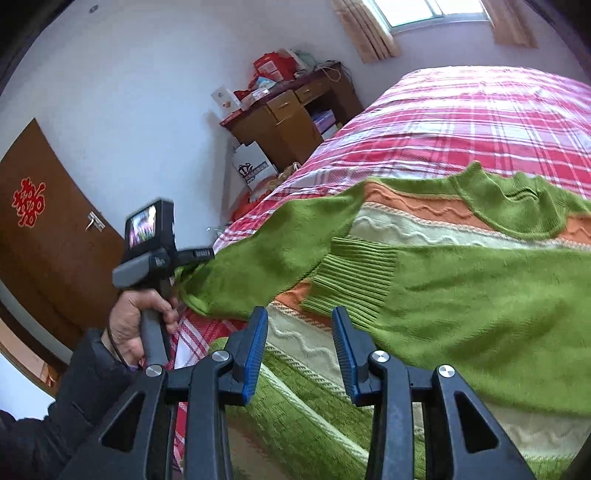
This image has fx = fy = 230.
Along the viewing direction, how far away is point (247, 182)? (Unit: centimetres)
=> 182.3cm
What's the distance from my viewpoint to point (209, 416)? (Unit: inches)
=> 1.8in
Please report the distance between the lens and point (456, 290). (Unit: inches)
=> 5.0in
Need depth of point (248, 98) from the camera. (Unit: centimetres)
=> 129.4cm
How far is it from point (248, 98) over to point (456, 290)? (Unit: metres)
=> 1.678m
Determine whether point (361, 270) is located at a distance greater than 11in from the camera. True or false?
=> False
